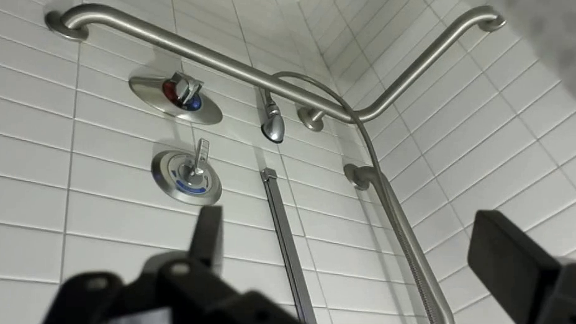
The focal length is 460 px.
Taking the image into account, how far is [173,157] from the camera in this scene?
2.642 ft

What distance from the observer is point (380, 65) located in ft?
4.500

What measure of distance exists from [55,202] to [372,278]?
0.643 metres

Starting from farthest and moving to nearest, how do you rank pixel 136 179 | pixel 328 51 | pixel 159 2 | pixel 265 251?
pixel 328 51, pixel 159 2, pixel 265 251, pixel 136 179

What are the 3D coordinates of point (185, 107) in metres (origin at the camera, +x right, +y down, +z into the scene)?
(-0.210, -0.111, 0.921)

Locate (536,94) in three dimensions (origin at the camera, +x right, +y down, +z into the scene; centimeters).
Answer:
(51.8, -14.0, 98.3)

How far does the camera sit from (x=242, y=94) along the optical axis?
3.669 feet

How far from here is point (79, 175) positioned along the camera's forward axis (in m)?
0.674

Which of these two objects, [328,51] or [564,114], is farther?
[328,51]

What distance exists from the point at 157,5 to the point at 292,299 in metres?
0.807

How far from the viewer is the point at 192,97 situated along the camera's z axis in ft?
3.045

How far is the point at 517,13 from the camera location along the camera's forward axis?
98.0cm

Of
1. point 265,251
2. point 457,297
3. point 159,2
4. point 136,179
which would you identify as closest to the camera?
point 136,179

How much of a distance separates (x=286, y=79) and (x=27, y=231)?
871 millimetres

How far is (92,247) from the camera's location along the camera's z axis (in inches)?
24.03

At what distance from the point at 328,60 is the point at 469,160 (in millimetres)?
679

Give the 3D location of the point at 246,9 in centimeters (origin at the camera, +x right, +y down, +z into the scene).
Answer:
(-13.5, -49.3, 148.1)

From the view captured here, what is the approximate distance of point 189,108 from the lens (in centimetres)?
92.5

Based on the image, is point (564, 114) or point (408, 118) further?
point (408, 118)

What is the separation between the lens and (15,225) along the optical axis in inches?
22.21

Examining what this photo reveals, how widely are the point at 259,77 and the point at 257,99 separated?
8.1 cm

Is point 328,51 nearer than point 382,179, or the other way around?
point 382,179

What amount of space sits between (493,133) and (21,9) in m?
0.999
